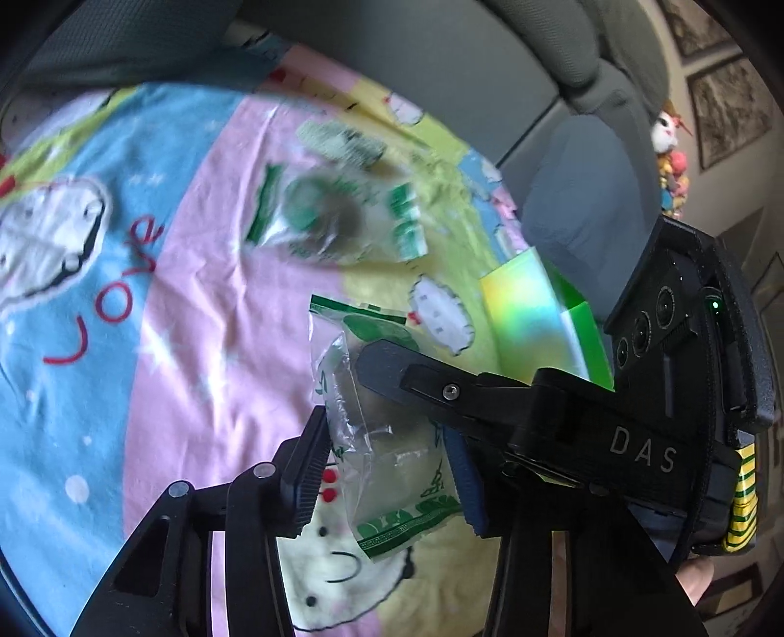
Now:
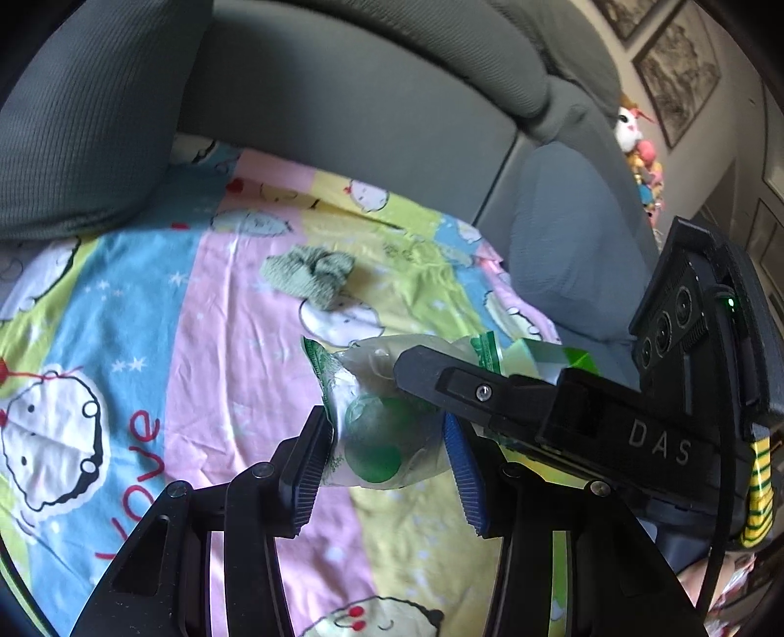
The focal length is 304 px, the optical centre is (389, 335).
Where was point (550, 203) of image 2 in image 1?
[575, 164]
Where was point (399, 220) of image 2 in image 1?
[428, 139]
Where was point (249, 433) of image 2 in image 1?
[255, 255]
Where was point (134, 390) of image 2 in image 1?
[145, 198]
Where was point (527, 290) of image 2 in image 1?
[536, 236]
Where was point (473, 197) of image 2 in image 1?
[503, 140]
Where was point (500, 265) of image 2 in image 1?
[513, 212]
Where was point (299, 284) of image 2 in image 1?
[334, 146]
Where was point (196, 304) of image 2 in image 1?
[227, 144]
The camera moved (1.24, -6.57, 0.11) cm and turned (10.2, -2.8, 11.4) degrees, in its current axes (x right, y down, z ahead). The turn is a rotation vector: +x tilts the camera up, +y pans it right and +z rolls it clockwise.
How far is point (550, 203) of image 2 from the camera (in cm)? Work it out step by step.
In image 1: (575, 164)
Lens distortion: too large to triangulate
Estimated depth ≈ 46.6 cm
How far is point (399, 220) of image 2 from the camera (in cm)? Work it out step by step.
In image 1: (428, 139)
Lens distortion: too large to triangulate
Estimated depth ≈ 48.4 cm
